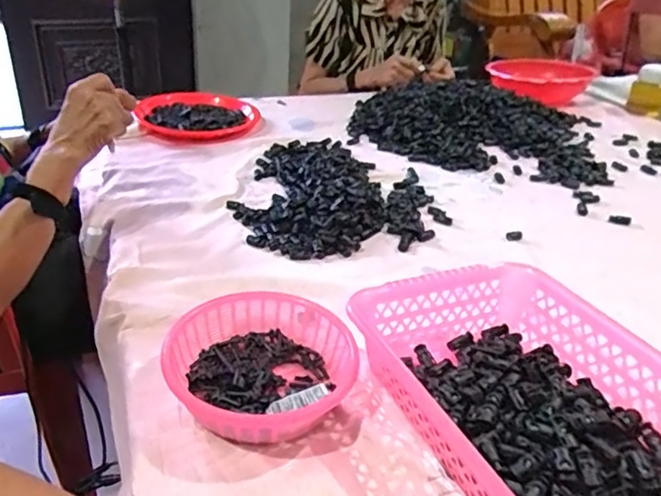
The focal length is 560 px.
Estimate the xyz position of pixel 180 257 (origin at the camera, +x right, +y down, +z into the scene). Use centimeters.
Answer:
(-19.4, 1.2, 70.7)

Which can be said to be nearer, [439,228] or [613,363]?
[613,363]

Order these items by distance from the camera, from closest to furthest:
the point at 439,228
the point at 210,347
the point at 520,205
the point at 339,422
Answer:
the point at 339,422 → the point at 210,347 → the point at 439,228 → the point at 520,205

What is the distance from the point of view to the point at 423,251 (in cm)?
77.1

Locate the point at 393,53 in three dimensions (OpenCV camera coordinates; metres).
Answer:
(0.167, -0.539, 1.594)

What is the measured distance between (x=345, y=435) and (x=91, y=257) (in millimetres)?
470

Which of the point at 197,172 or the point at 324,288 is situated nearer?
the point at 324,288

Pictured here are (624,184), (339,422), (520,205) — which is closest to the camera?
(339,422)

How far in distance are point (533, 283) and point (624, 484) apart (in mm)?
201

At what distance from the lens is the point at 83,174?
105.4 cm

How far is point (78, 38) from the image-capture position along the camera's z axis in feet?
7.456

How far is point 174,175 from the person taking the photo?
36.33 inches

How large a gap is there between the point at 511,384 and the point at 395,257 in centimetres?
26.1

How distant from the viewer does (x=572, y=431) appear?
1.545 feet

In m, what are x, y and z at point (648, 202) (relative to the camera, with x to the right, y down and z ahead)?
(0.493, -0.071, 0.958)

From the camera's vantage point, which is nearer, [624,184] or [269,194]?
[269,194]

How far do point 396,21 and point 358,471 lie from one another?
1421 millimetres

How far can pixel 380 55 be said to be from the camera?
1.601m

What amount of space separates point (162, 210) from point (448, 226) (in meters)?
0.420

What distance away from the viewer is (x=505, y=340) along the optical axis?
0.583m

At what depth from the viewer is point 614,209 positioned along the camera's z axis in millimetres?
923

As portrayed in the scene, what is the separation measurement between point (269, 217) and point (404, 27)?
1059 mm

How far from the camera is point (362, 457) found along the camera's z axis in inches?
18.54
